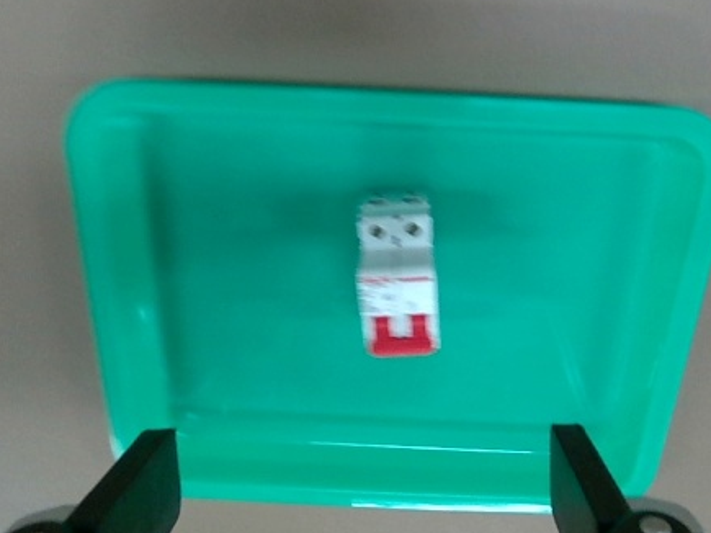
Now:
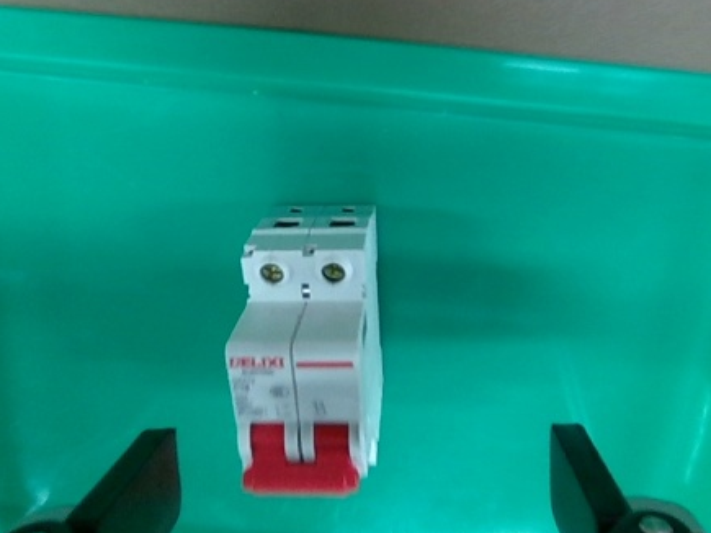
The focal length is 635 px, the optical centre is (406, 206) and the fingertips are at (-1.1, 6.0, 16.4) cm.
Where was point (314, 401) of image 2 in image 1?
[409, 301]
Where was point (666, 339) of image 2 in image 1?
[612, 267]
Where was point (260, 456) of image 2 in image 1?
[379, 335]
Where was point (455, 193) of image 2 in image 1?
[479, 180]
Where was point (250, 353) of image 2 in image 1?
[370, 274]
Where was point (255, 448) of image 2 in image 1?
[376, 330]
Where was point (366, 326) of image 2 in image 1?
[432, 261]
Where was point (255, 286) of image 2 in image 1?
[365, 239]
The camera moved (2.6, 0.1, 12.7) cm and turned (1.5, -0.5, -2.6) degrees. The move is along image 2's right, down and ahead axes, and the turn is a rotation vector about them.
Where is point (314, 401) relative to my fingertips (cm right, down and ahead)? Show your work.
In image 1: (409, 301)
Lens distortion: small
With the camera's turn undone = (409, 301) rotated by (-1.5, 0.5, 2.6) degrees = (410, 318)
Shift in x = 410 − 314 = 96 px
Pixels from centre = 410 − 406 = 4 px
Depth = (focal length × move right − pixels from centre × move ahead) ÷ shift = (635 × 2.6 − 4 × 12.7) ÷ 96 = (1651 − 50.8) ÷ 96 = 1600.2 ÷ 96 = 16.7 cm
Right of the camera = (x − centre x) × depth ÷ focal length = (314 − 406) × 16.7 ÷ 635 = -2.4 cm
Down from the camera = (y − centre y) × depth ÷ focal length = (401 − 206) × 16.7 ÷ 635 = 5.1 cm
From the fingertips = (right, down, depth) − fingertips = (-2.4, 5.1, 16.7) − (-1.1, 6.0, 16.4) = (-1.3, -0.9, 0.3) cm
Between the fingers? yes
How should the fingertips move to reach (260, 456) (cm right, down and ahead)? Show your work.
In image 1: (379, 335)
Lens distortion: small
With the camera's turn undone = (379, 335) rotated by (-1.5, 0.5, 2.6) degrees = (378, 351)
Shift in x = 378 − 260 = 118 px
Pixels from centre = 378 − 406 = -28 px
Depth = (focal length × move right − pixels from centre × move ahead) ÷ shift = (635 × 2.6 − (-28) × 12.7) ÷ 118 = (1651 − (-355.6)) ÷ 118 = 2006.6 ÷ 118 = 17.0 cm
Right of the camera = (x − centre x) × depth ÷ focal length = (260 − 406) × 17.0 ÷ 635 = -3.9 cm
Down from the camera = (y − centre y) × depth ÷ focal length = (456 − 206) × 17.0 ÷ 635 = 6.7 cm
From the fingertips = (right, down, depth) − fingertips = (-3.9, 6.7, 17.0) − (-1.1, 6.0, 16.4) = (-2.8, 0.7, 0.6) cm
Between the fingers? maybe
